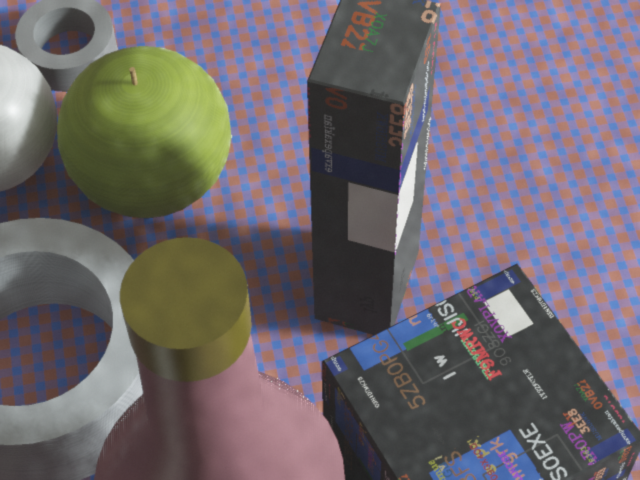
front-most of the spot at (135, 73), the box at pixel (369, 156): the box at pixel (369, 156)
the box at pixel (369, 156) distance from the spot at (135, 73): 0.149 meters
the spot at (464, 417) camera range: 0.442 meters
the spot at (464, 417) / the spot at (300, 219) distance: 0.272 meters
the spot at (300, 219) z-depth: 0.701 meters
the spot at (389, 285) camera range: 0.622 meters
